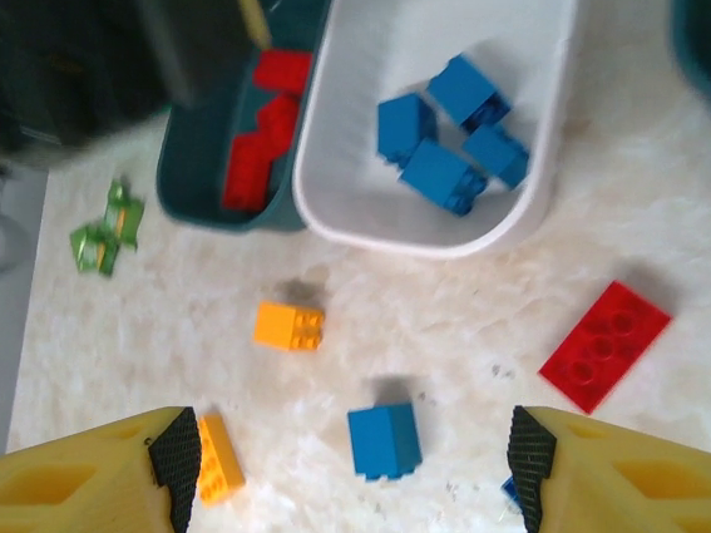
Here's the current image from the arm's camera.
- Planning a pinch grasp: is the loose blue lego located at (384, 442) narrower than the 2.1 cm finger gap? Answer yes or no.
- No
